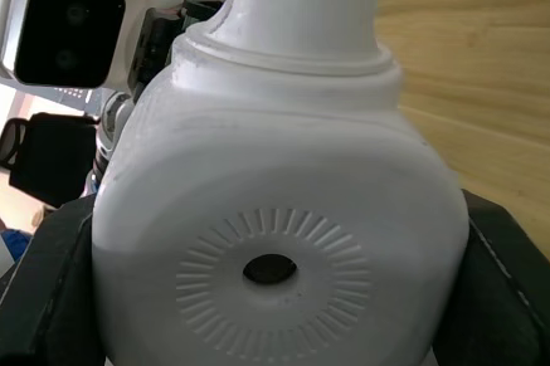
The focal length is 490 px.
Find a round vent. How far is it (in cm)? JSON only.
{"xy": [269, 271], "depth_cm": 7.8}
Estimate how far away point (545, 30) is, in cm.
34.4
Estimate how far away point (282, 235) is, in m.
0.072
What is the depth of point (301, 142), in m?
0.067
